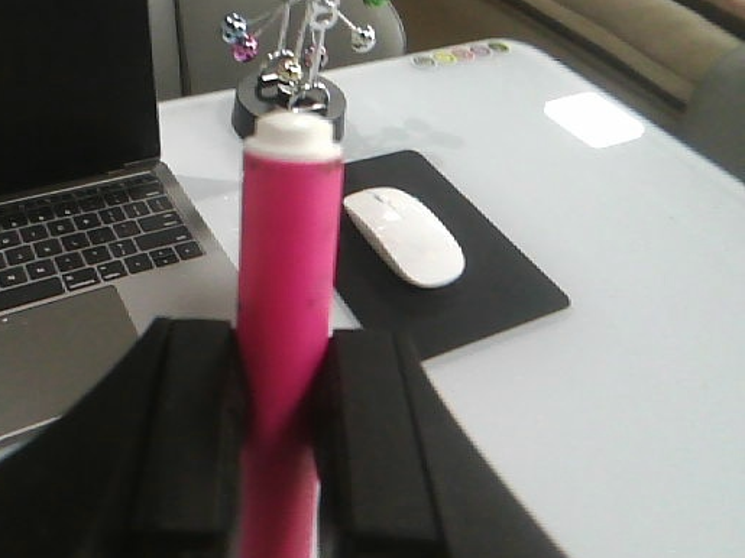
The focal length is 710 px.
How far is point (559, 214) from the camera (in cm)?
61.5
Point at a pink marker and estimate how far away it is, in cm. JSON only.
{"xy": [292, 158], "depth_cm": 9.4}
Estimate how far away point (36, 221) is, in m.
0.516
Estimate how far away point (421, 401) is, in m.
0.095
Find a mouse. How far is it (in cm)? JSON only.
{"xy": [413, 240], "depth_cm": 53.0}
